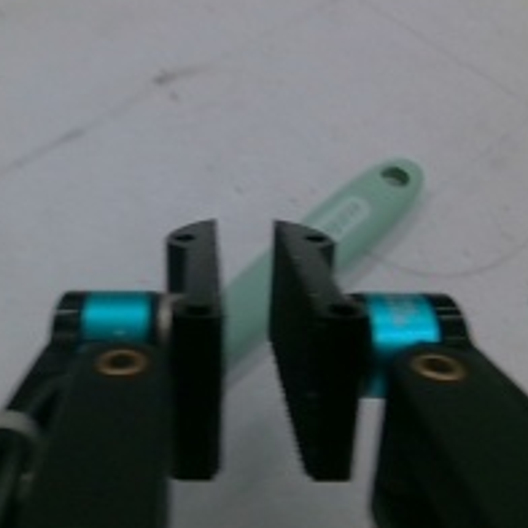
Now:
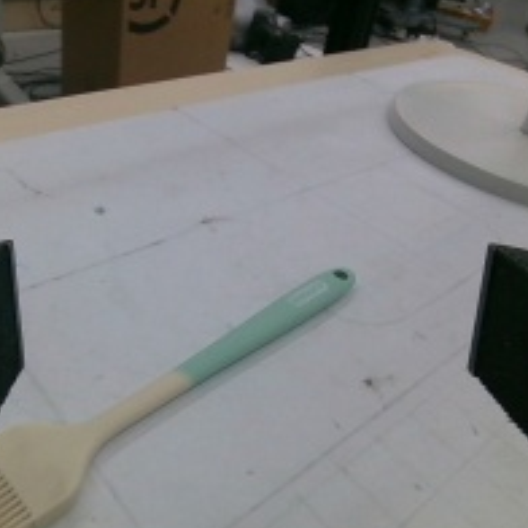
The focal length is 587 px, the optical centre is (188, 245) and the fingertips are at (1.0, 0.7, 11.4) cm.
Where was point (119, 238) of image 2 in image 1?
[11, 132]
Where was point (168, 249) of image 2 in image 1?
[93, 145]
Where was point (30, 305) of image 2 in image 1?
out of view
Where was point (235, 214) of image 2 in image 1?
[216, 58]
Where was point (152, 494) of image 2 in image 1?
out of view
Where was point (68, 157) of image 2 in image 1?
out of view
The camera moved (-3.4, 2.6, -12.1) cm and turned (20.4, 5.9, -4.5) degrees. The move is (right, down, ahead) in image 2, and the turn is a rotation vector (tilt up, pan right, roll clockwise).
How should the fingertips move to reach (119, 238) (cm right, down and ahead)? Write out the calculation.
In image 1: (11, 132)
Lens distortion: small
Corrected for the turn = (11, 132) rotated by (-20.4, -5.9, 4.5) degrees = (-54, 326)
Disparity in x = -54 − 119 = -173 px
Pixels from centre = -54 − 188 = -242 px
Depth = (focal length × move right − pixels from centre × move ahead) ÷ disparity = (587 × (-3.4) − (-242) × (-12.1)) ÷ (-173) = (-1995.8 − 2928.2) ÷ (-173) = -4924 ÷ (-173) = 28.5 cm
Right of the camera = (x − centre x) × depth ÷ focal length = (119 − 188) × 28.5 ÷ 587 = -3.4 cm
Down from the camera = (y − centre y) × depth ÷ focal length = (238 − 245) × 28.5 ÷ 587 = -0.3 cm
From the fingertips = (right, down, depth) − fingertips = (-3.4, -0.3, 28.5) − (1.0, 0.7, 11.4) = (-4.4, -1.0, 17.1) cm
Between the fingers? no
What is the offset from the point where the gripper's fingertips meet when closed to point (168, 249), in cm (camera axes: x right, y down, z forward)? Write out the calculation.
In image 1: (93, 145)
Lens distortion: small
Corrected for the turn = (93, 145) rotated by (-20.4, -5.9, 4.5) degrees = (29, 346)
Disparity in x = 29 − 168 = -139 px
Pixels from centre = 29 − 188 = -159 px
Depth = (focal length × move right − pixels from centre × move ahead) ÷ disparity = (587 × (-3.4) − (-159) × (-12.1)) ÷ (-139) = (-1995.8 − 1923.9) ÷ (-139) = -3919.7 ÷ (-139) = 28.2 cm
Right of the camera = (x − centre x) × depth ÷ focal length = (168 − 188) × 28.2 ÷ 587 = -1.0 cm
Down from the camera = (y − centre y) × depth ÷ focal length = (249 − 245) × 28.2 ÷ 587 = 0.2 cm
From the fingertips = (right, down, depth) − fingertips = (-1.0, 0.2, 28.2) − (1.0, 0.7, 11.4) = (-2.0, -0.5, 16.8) cm
Between the fingers? no
